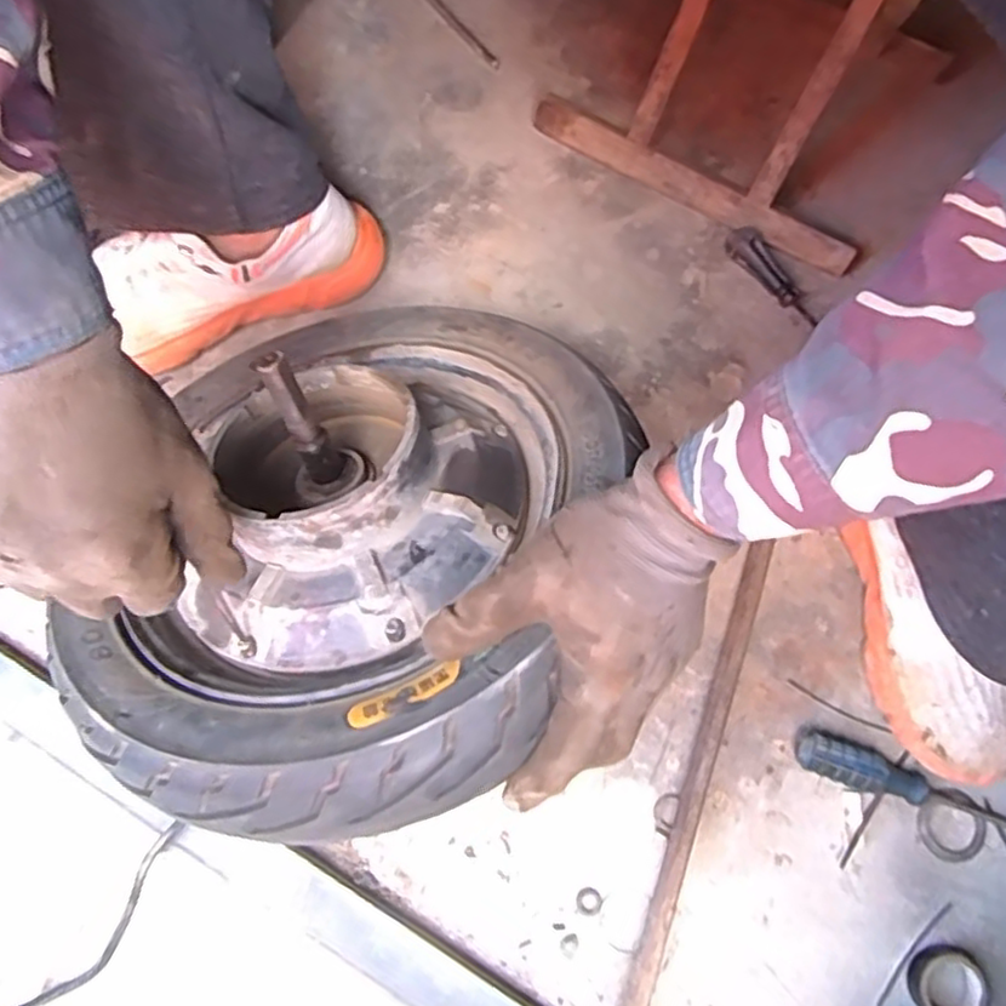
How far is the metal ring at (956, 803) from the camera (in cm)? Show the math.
Edge pixels: (953, 789), (953, 863)
True size ≈ 5.4 cm
Apparent size = 863 − 789 = 74 px
Focal length ≈ 780 px
Distance = focal length × true size / apparent size = 780 × 5.4 / 74 = 56.9 cm
